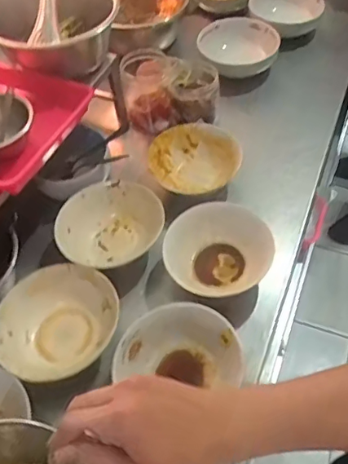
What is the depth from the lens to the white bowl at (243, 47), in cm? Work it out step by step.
Opposite edges: (196, 46), (280, 46)
True span parallel to the image plane ≈ 18.0 cm
Span in the image = 280 - 196 = 84 px
Focal length ≈ 520 px
Depth = focal length * true span / span in the image = 520 * 18.0 / 84 = 111.4 cm
